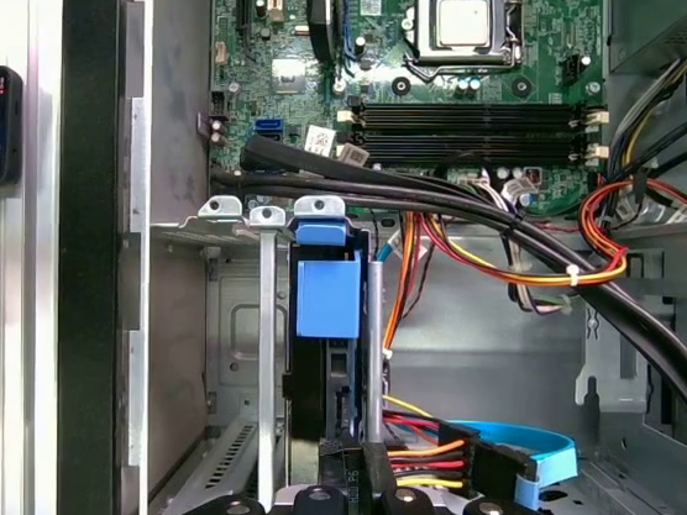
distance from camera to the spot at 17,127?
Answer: 0.322 metres.
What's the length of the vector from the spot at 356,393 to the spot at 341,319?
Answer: 0.029 metres.
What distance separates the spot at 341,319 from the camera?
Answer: 0.166 metres.
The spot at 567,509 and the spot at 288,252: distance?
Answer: 0.191 metres.
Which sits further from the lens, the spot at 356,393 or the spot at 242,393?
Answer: The spot at 242,393.
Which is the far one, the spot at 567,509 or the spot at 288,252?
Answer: The spot at 567,509.
